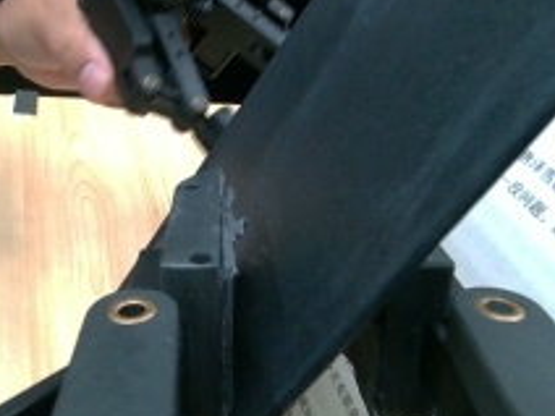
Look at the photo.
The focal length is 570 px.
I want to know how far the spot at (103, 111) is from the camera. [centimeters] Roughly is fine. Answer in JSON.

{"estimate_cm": 55}

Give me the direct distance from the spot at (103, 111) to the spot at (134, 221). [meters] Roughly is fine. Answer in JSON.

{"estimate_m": 0.17}

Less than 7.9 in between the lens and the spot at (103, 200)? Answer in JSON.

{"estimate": false}

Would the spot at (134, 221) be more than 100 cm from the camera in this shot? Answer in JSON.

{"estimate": false}

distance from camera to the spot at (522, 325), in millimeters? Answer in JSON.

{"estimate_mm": 69}

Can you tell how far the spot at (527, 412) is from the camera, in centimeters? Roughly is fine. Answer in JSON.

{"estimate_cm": 6}

